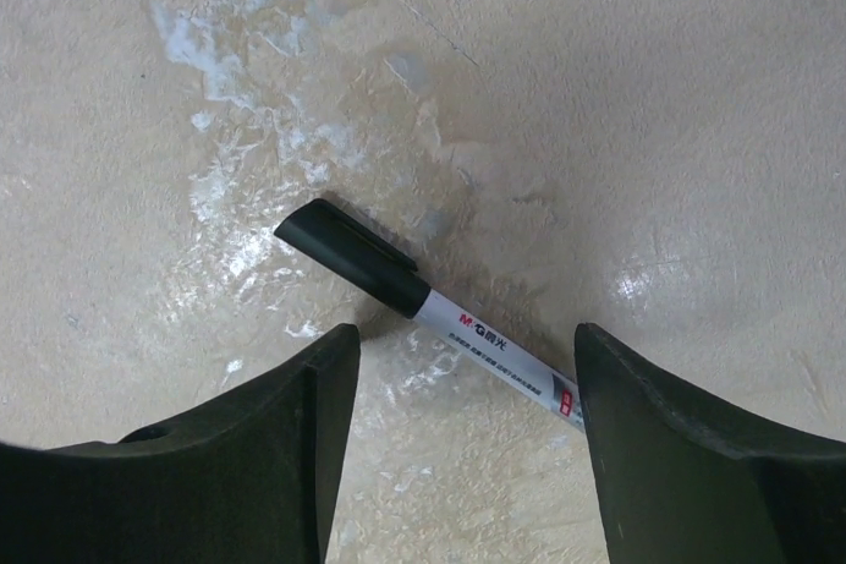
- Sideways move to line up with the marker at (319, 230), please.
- 1.5 in to the left
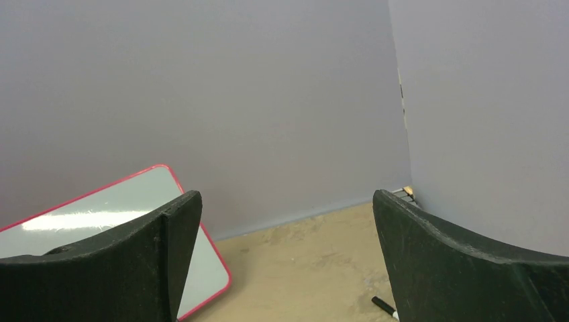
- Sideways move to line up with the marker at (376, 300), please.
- 5.6 in to the right
